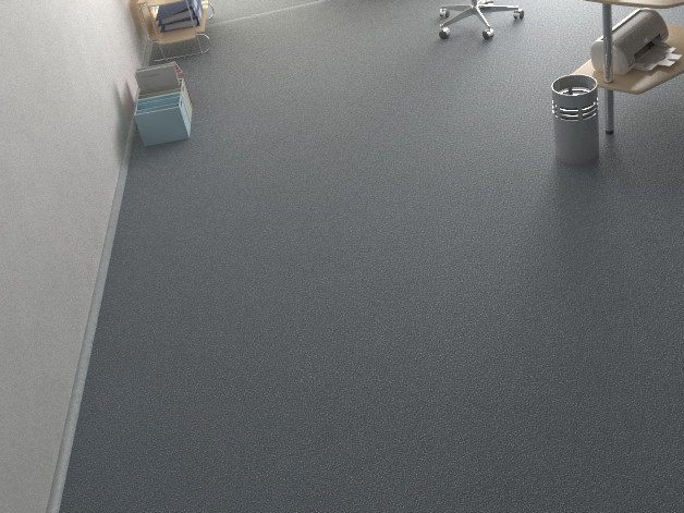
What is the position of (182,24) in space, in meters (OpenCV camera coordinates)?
(-1.02, -1.50, 6.34)

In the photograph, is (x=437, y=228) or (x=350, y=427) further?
(x=437, y=228)

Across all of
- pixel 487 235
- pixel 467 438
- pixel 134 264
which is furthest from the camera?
pixel 134 264

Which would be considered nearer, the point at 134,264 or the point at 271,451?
the point at 271,451

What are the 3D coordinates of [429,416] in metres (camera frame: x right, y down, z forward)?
(0.31, 0.56, 3.35)

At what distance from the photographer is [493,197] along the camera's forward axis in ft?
14.4

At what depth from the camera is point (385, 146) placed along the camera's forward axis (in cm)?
493

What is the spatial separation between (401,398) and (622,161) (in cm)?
175

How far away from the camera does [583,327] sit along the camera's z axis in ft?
11.7

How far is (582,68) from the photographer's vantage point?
15.2 ft

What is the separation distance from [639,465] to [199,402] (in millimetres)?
1601

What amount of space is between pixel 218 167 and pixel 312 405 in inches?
75.4

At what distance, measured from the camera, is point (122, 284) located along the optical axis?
171 inches

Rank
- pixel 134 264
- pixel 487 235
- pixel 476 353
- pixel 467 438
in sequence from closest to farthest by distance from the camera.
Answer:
pixel 467 438 < pixel 476 353 < pixel 487 235 < pixel 134 264

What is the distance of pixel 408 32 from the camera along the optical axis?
6.04 meters

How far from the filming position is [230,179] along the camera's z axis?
16.2 ft

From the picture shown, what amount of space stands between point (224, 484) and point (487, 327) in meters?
1.13

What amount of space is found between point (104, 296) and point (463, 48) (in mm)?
2659

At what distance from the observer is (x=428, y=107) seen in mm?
5190

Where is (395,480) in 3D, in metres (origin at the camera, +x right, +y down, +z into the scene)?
(0.18, 0.73, 3.15)

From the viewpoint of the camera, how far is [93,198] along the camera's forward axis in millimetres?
4563

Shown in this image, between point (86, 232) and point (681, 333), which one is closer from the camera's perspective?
point (681, 333)

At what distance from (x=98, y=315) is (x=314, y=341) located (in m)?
1.00
